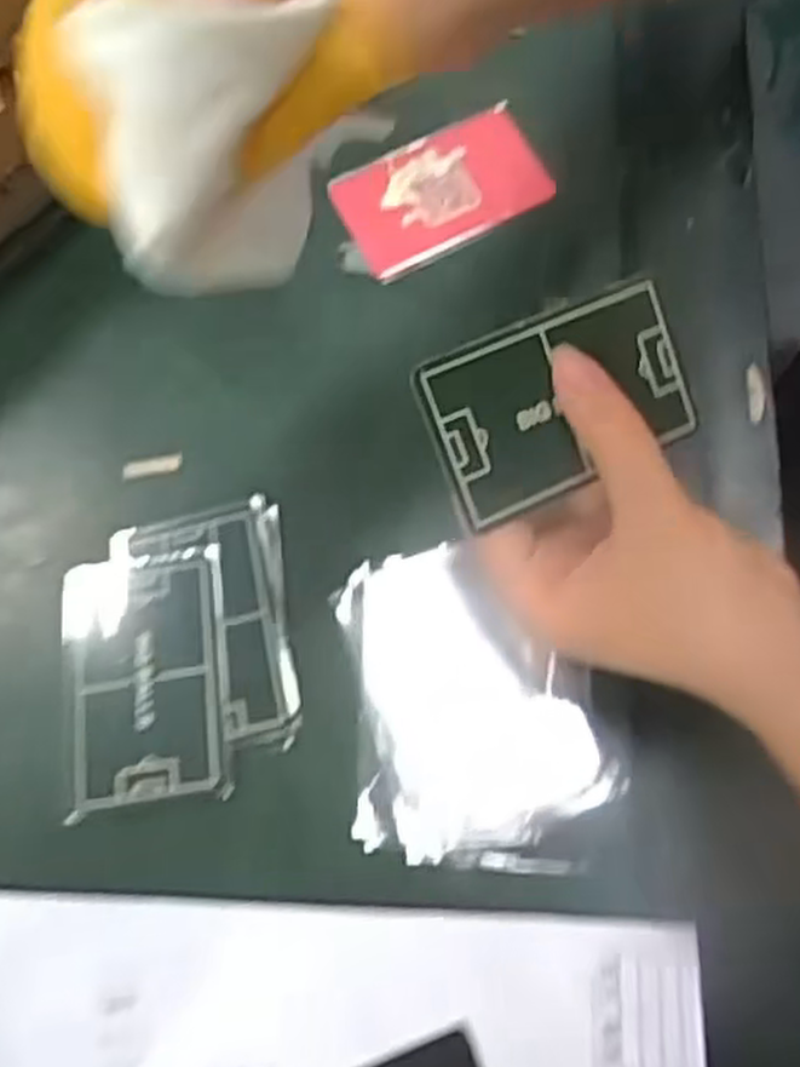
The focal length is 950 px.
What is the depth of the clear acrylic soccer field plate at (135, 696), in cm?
33.7
